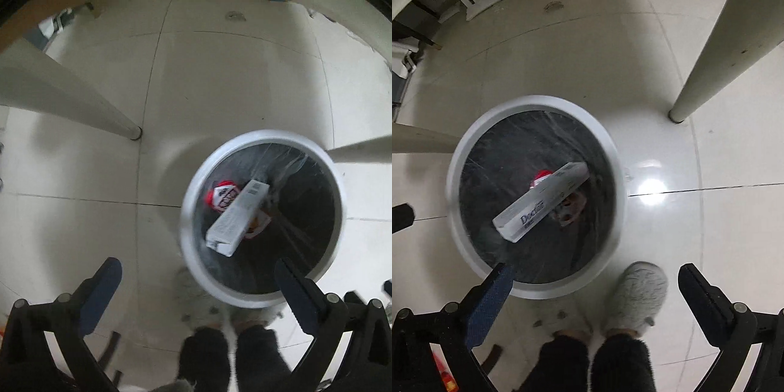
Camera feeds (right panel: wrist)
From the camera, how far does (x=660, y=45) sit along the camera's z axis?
392 millimetres

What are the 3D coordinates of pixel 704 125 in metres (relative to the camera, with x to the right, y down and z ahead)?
(0.272, -0.170, 0.392)

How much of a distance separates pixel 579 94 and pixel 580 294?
1.562 ft

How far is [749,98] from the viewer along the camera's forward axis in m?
0.364

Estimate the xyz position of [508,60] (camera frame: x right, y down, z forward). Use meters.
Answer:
(-0.229, -0.392, 0.443)

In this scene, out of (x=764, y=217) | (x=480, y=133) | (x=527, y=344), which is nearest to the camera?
(x=480, y=133)

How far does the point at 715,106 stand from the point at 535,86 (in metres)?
0.449

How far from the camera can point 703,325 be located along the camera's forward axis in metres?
0.063

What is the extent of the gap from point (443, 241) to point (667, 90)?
0.783 m

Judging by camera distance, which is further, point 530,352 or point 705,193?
point 530,352

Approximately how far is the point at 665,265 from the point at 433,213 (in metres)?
0.723

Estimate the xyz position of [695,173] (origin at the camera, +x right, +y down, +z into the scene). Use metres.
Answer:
(0.237, -0.052, 0.394)

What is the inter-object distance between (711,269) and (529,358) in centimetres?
62.9

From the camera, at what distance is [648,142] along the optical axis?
405 millimetres

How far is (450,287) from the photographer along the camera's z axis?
53.7cm

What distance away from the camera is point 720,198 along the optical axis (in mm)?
390

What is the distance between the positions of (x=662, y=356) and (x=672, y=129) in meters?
0.617

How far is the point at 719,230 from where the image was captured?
39.1cm

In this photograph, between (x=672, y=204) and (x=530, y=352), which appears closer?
(x=672, y=204)

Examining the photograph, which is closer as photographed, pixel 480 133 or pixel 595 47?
pixel 480 133

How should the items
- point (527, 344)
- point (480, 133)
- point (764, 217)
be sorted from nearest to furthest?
1. point (480, 133)
2. point (764, 217)
3. point (527, 344)

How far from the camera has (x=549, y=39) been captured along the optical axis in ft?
1.399

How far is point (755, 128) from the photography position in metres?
0.369
